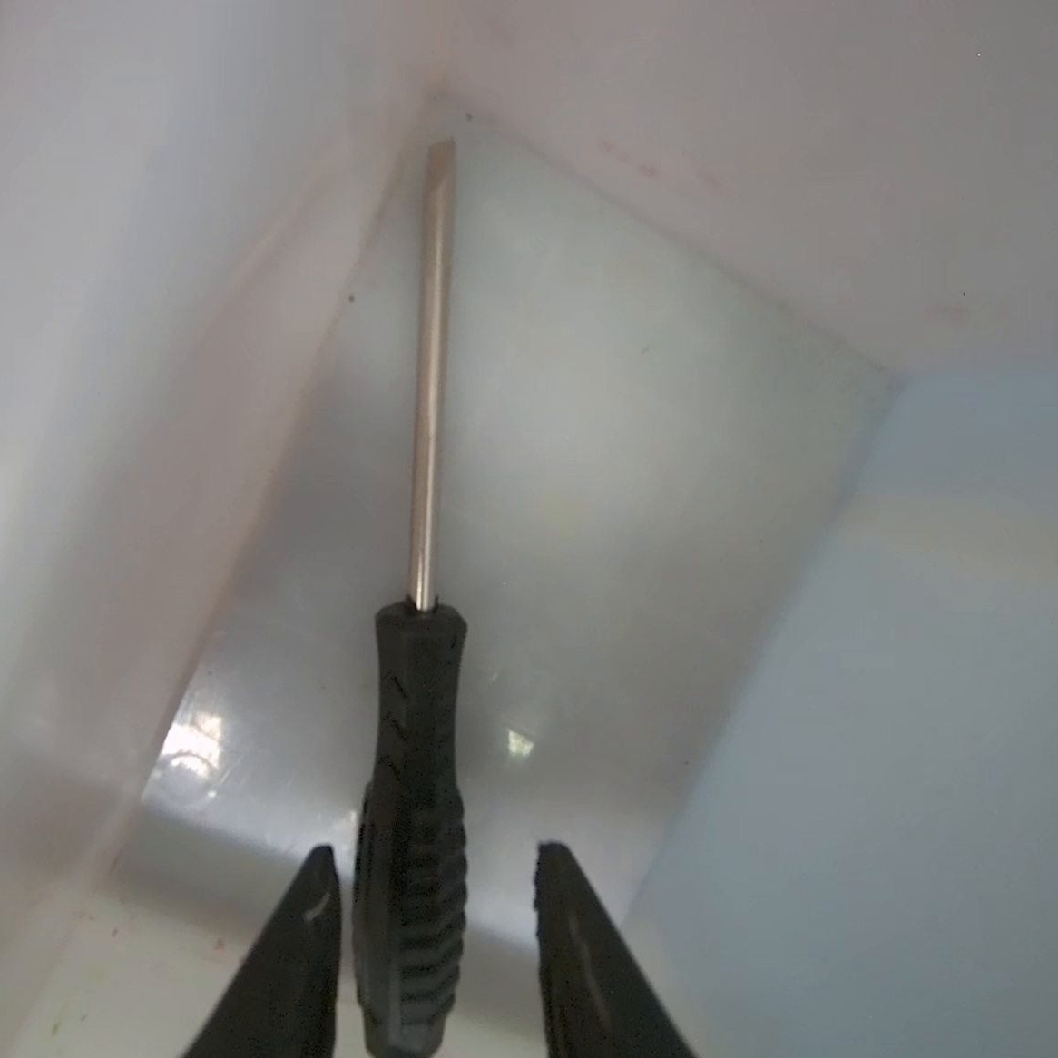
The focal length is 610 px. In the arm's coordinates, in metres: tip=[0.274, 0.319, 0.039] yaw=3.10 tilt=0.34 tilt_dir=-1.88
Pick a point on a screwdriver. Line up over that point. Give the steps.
Screwdriver: pixel (416, 801)
Spot straight below the gripper: (435, 860)
Gap right in the picture ≈ -0.002 m
Gap up in the picture ≈ 0.008 m
Picture right, in the arm's axes = (cos(yaw), sin(yaw)) = (cos(3.10), sin(3.10)) = (-0.999, 0.042)
Picture up, in the arm's axes = (-sin(yaw), cos(yaw)) = (-0.042, -0.999)
Move = gap right × picture right + gap up × picture up = -0.002 × (-0.999, 0.042) + 0.008 × (-0.042, -0.999) = (0.002, -0.008) m
New position = tip + move = (0.274, 0.319) + (0.002, -0.008) = (0.276, 0.311) m
Length of the move = √(0.002² + (-0.008)²) = 0.008 m
Lined up already (within 0.02 m)? 0.008 < 0.02, so yes
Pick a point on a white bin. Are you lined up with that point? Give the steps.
White bin: pixel (1002, 661)
Spot straight below the gripper: (435, 860)
Gap right in the picture ≈ 0.077 m
Gap up in the picture ≈ 0.035 m
Picture right, in the arm's axes = (cos(yaw), sin(yaw)) = (cos(3.10), sin(3.10)) = (-0.999, 0.042)
Picture up, in the arm's axes = (-sin(yaw), cos(yaw)) = (-0.042, -0.999)
Move = gap right × picture right + gap up × picture up = 0.077 × (-0.999, 0.042) + 0.035 × (-0.042, -0.999) = (-0.078, -0.032) m
New position = tip + move = (0.274, 0.319) + (-0.078, -0.032) = (0.196, 0.287) m
Length of the move = √((-0.078)² + (-0.032)²) = 0.084 m
Lined up (within 0.02 m)? 0.084 ≥ 0.02, so no
